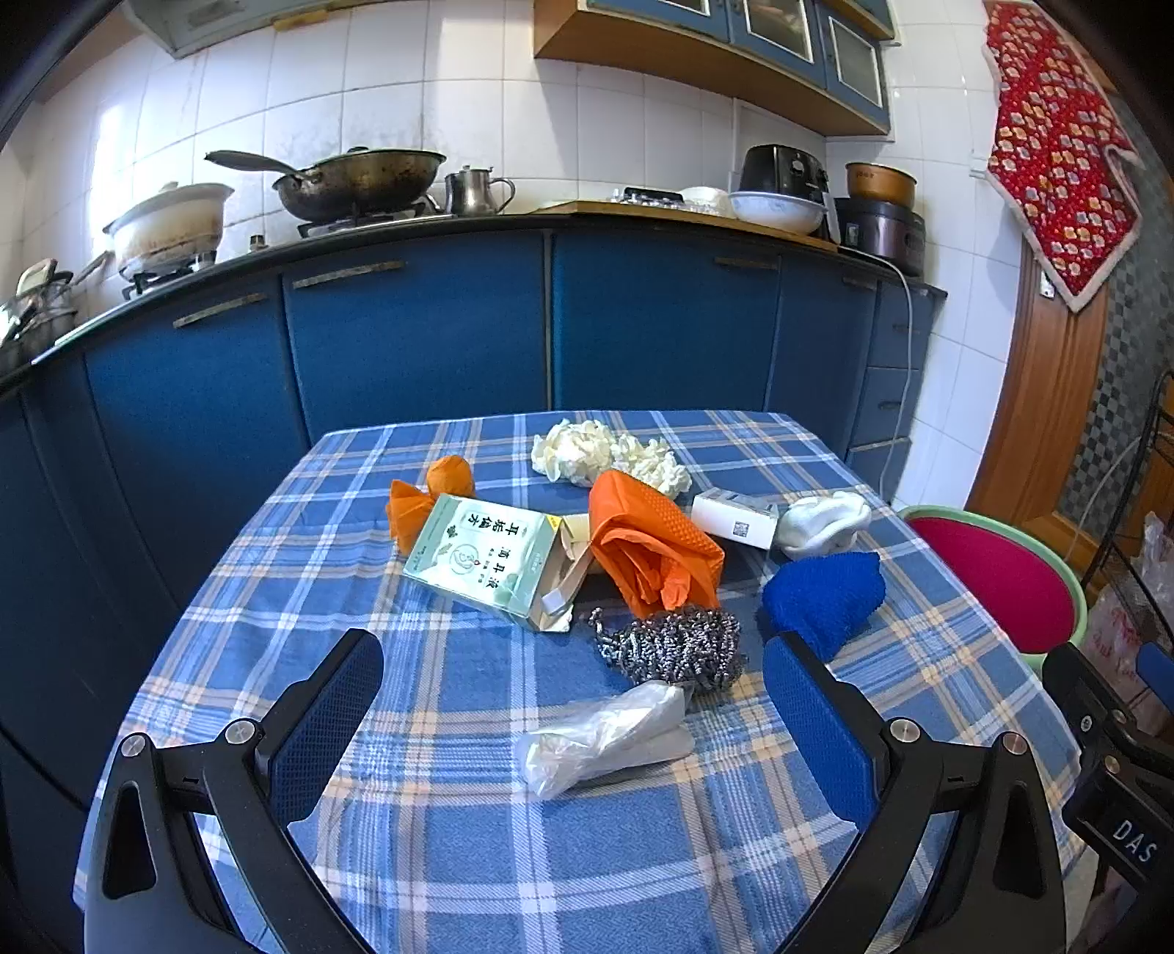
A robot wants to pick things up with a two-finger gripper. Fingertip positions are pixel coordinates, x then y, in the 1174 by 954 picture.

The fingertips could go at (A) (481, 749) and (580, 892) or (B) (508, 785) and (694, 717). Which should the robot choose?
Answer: B

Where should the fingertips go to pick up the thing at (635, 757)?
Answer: [[579, 701], [635, 811]]

